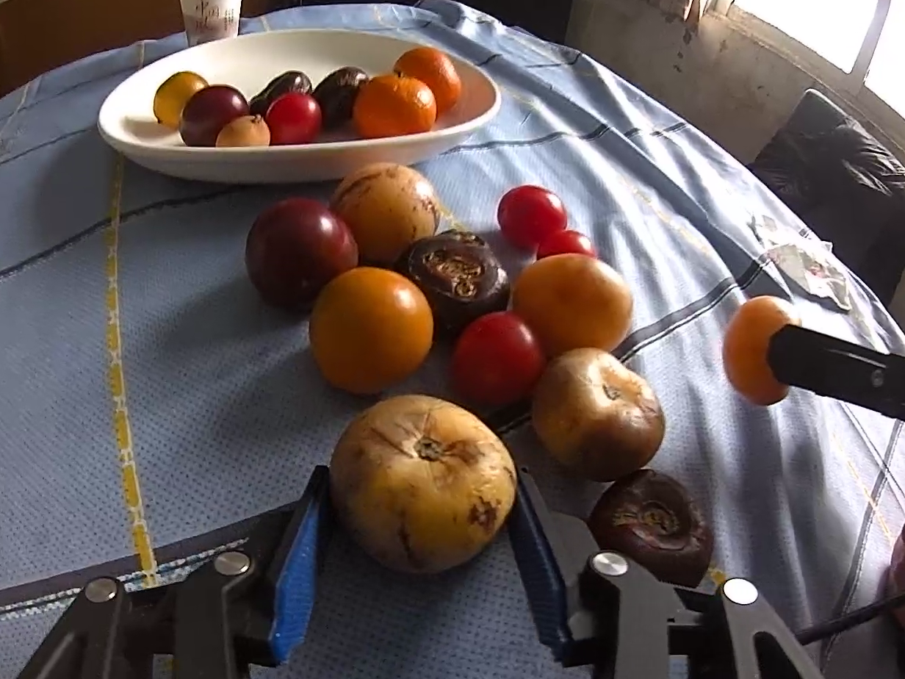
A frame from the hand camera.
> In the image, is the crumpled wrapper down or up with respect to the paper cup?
down
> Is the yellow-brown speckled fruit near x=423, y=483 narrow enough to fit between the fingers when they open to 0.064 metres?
Yes.
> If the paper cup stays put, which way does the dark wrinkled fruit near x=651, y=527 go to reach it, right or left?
left
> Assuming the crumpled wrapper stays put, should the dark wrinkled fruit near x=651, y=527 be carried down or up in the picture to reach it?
up
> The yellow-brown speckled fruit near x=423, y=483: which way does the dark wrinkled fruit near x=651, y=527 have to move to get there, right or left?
left
